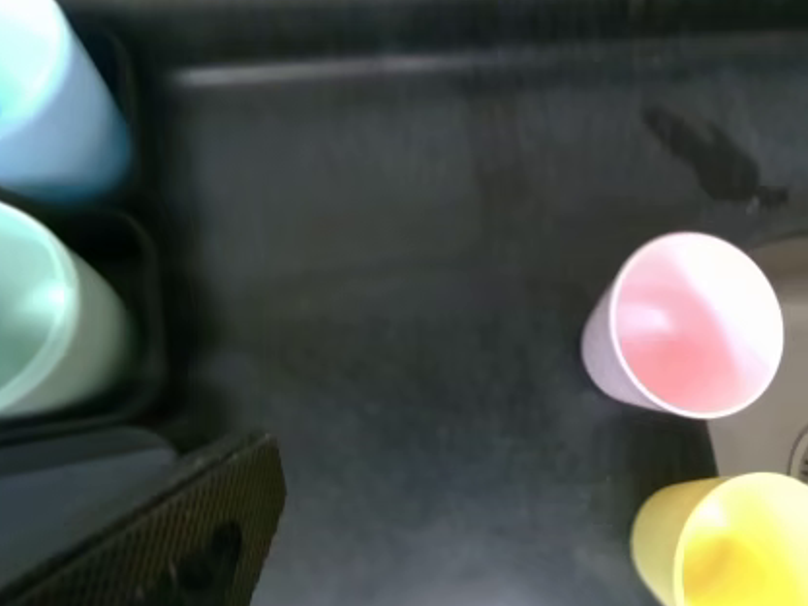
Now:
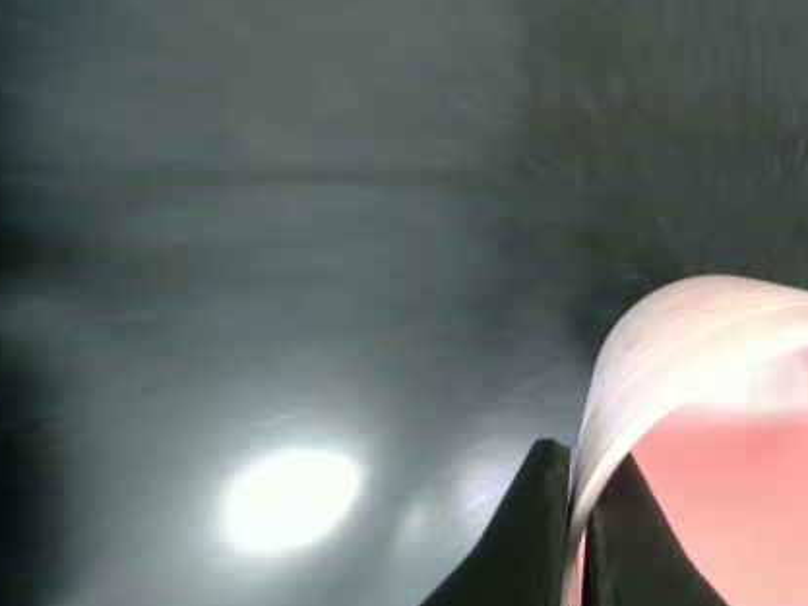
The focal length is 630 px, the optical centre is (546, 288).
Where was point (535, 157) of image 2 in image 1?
[496, 243]
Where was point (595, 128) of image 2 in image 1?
[524, 225]
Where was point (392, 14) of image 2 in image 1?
[413, 184]
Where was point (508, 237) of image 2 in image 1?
[489, 285]
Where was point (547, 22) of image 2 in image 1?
[490, 178]
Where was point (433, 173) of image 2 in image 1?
[445, 257]
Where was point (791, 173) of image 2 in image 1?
[628, 233]
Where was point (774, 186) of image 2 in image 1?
[620, 241]
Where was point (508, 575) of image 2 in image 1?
on the gripper
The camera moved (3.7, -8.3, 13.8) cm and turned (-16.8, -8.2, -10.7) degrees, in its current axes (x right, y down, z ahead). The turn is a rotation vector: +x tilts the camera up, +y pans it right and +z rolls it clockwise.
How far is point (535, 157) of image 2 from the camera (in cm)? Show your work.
Same point in image 1: (496, 243)
Lens distortion: small
With the camera's turn undone = (496, 243) rotated by (16.8, 8.2, 10.7) degrees = (614, 48)
Parallax in y = 48 - 157 = -109 px
Pixels from centre = 48 - 288 = -240 px
Depth = (focal length * move down - pixels from centre * move ahead) / parallax = (630 * (-8.3) - (-240) * 13.8) / (-109) = (-5229 - (-3312)) / (-109) = -1917 / (-109) = 17.6 cm
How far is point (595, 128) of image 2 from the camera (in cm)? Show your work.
Same point in image 1: (524, 225)
Lens distortion: small
With the camera's turn undone = (524, 225) rotated by (16.8, 8.2, 10.7) degrees = (648, 32)
Parallax in y = 32 - 128 = -96 px
Pixels from centre = 32 - 288 = -256 px
Depth = (focal length * move down - pixels from centre * move ahead) / parallax = (630 * (-8.3) - (-256) * 13.8) / (-96) = (-5229 - (-3532.8)) / (-96) = -1696.2 / (-96) = 17.7 cm
